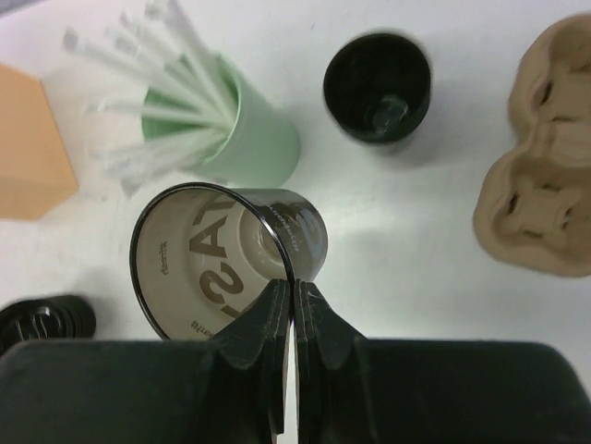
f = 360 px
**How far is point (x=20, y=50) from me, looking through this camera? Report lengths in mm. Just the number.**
615

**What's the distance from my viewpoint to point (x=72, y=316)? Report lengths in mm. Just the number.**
470

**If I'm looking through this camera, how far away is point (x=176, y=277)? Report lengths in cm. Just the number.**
19.8

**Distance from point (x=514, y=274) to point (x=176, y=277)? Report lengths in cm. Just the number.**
33.3

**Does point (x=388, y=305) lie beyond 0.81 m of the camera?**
Nope

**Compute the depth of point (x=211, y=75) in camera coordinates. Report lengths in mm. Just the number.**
319

